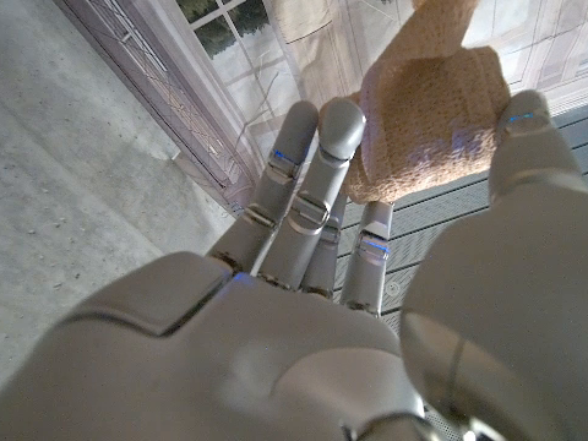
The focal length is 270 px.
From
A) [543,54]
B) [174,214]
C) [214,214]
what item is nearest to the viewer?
[543,54]

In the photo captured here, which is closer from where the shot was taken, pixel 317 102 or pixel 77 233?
pixel 77 233

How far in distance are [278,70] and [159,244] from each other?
52.7 cm

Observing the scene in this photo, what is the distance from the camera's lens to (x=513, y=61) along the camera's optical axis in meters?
0.607

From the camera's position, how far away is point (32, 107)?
0.601 m

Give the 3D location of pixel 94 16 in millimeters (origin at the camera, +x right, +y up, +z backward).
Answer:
(-388, 374, -616)

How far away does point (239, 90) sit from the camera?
74.3 centimetres

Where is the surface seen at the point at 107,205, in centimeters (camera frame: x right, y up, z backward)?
(-41.3, 3.0, -68.1)

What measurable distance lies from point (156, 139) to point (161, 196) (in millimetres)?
189

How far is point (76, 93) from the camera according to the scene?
70.7cm

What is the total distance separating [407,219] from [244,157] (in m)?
1.133

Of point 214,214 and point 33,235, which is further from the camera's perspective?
point 214,214

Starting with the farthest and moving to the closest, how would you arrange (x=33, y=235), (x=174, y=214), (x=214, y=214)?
1. (x=214, y=214)
2. (x=174, y=214)
3. (x=33, y=235)

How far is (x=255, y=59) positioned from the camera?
0.686 meters

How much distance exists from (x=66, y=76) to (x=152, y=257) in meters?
0.415

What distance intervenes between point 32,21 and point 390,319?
1448mm

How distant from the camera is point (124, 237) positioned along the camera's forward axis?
0.697 meters

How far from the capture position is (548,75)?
24.90 inches

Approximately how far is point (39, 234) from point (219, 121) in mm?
444

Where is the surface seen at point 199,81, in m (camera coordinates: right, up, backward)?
(-0.227, 0.316, -0.724)

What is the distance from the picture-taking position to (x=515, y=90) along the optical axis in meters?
0.661

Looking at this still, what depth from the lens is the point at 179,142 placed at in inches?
32.12

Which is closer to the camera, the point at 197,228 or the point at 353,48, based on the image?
the point at 353,48
